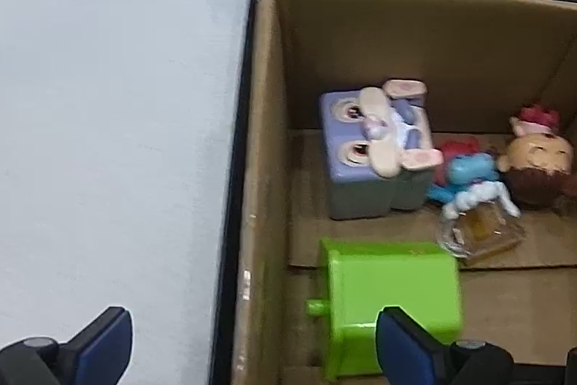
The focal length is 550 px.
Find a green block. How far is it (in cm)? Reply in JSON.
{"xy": [369, 275], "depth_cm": 18.9}
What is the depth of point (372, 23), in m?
0.20
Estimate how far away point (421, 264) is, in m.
0.19
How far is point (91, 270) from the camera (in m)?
0.26
